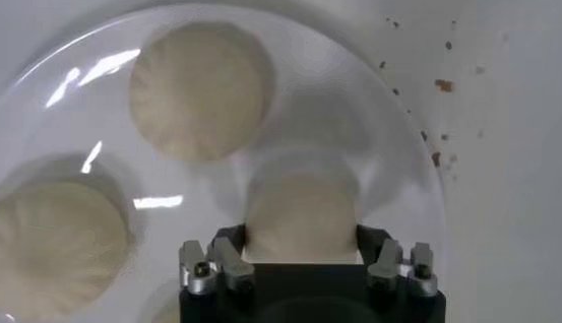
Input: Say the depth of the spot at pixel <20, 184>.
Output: 8.4 inches
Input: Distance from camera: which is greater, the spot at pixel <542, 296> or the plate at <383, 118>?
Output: the spot at pixel <542, 296>
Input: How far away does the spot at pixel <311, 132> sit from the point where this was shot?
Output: 9.2 inches
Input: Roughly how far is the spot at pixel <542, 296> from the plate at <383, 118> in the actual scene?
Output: 8.1 inches
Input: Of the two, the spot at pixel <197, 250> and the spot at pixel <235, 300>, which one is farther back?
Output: the spot at pixel <197, 250>
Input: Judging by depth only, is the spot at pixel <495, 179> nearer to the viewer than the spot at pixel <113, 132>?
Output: no
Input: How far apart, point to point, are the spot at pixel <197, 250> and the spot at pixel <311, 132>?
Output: 4.4 inches
